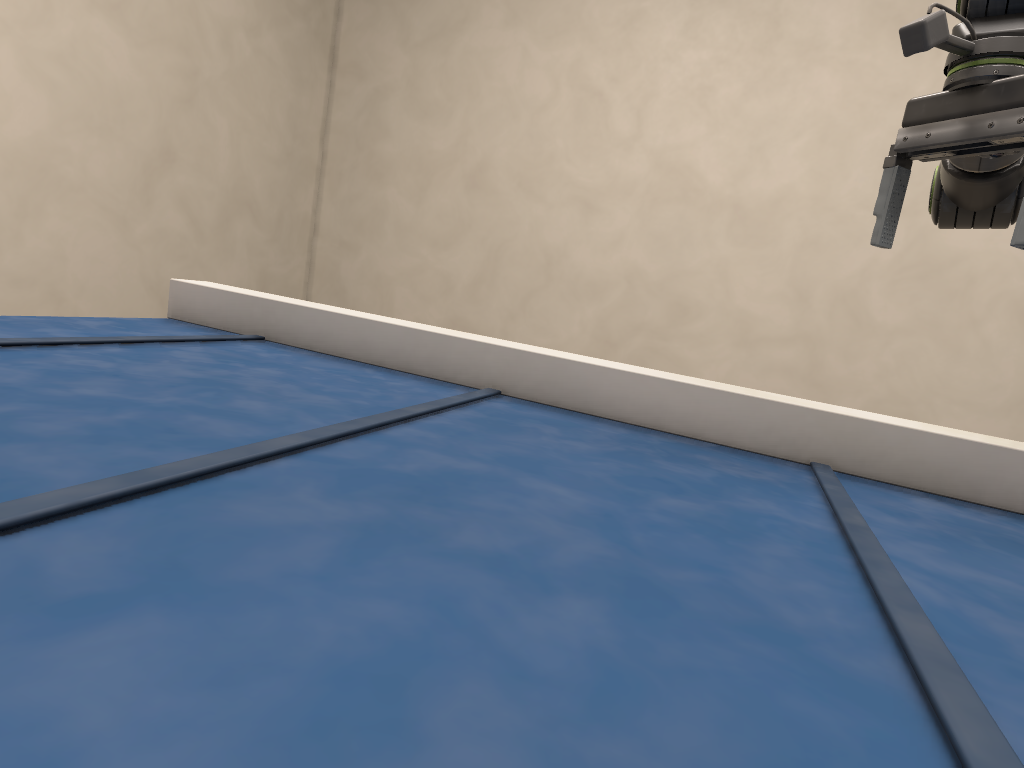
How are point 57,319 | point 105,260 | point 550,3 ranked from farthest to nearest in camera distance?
point 550,3 > point 105,260 > point 57,319

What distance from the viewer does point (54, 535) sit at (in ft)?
0.662

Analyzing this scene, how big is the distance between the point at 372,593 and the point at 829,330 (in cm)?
419.6

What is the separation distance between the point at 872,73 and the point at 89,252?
15.465 ft

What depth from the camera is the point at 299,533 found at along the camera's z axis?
0.764 feet

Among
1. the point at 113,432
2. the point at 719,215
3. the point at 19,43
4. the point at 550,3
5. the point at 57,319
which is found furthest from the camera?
the point at 550,3

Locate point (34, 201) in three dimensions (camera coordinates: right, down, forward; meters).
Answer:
(-2.479, -0.948, 3.143)

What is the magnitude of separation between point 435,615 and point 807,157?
432.7 centimetres

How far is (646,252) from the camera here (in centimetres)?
418.9

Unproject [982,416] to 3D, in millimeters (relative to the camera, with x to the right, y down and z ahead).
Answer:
(2789, 193, 3588)

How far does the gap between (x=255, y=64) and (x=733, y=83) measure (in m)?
3.259

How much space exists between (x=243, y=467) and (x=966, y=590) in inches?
13.85

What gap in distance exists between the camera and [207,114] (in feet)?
13.039

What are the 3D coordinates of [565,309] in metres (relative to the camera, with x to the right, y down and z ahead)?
(0.391, -0.545, 4.427)

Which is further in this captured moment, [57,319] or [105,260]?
[105,260]

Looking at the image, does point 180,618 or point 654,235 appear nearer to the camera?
point 180,618

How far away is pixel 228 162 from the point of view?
4203 millimetres

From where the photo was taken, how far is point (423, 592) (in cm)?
20.5

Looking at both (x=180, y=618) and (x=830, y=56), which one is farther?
(x=830, y=56)

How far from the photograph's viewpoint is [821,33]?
3710 millimetres

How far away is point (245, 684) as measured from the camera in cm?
14.8

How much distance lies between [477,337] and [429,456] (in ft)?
0.958

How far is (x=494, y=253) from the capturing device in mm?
4584
